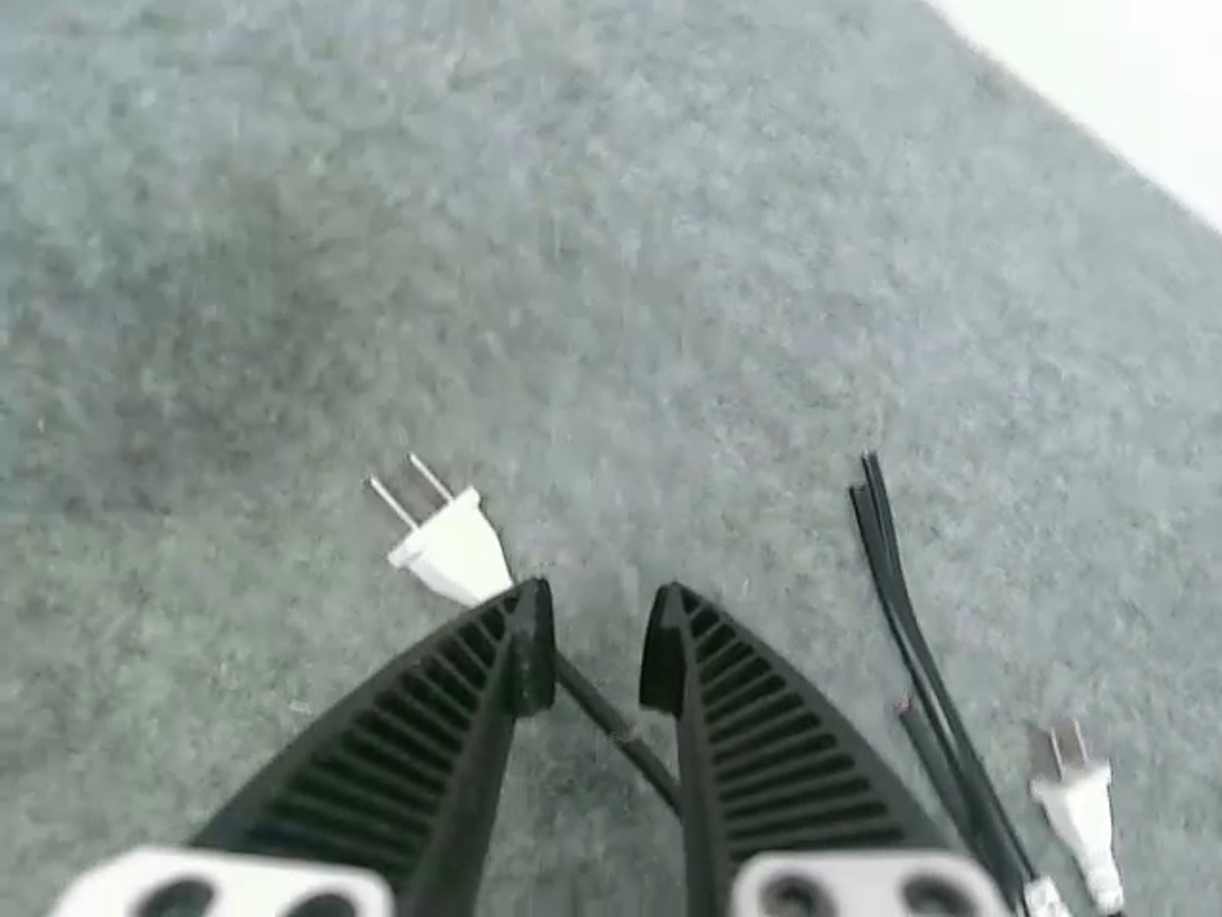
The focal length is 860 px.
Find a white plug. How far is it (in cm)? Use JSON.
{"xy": [455, 551], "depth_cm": 20.0}
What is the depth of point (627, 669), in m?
0.22
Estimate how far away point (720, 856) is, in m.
0.08
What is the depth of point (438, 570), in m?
0.20
